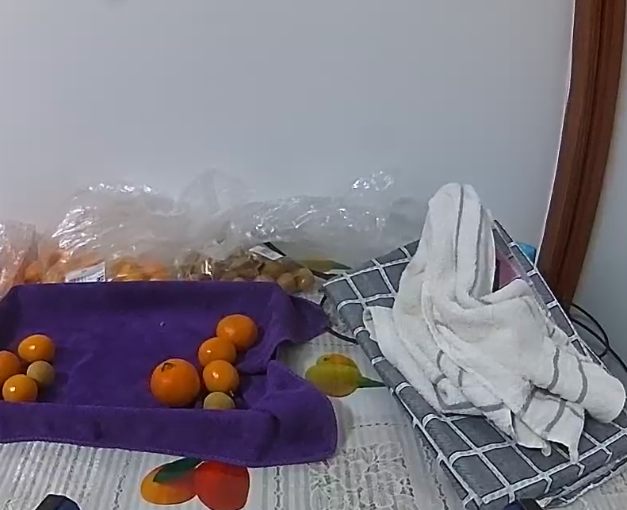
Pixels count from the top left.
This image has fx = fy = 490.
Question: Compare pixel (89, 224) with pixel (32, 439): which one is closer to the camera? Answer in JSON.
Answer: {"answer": "pixel (32, 439)"}

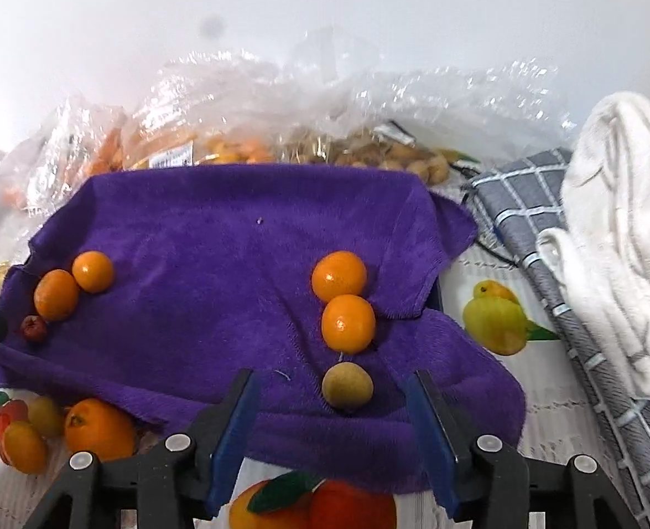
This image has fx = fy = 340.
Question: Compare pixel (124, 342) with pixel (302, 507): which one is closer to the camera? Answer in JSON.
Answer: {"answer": "pixel (302, 507)"}

